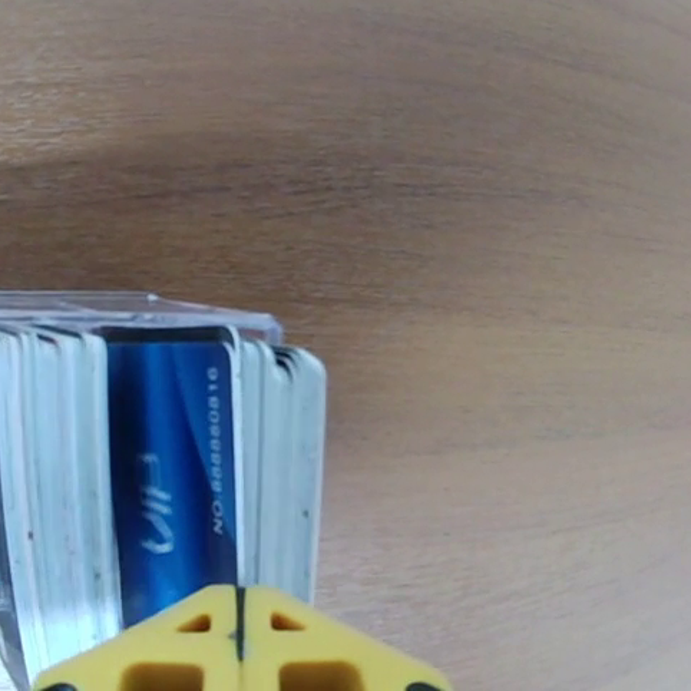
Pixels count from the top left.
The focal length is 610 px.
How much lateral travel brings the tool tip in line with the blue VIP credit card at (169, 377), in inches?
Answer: left: 0.7in
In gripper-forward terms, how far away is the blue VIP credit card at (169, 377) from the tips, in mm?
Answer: 25mm
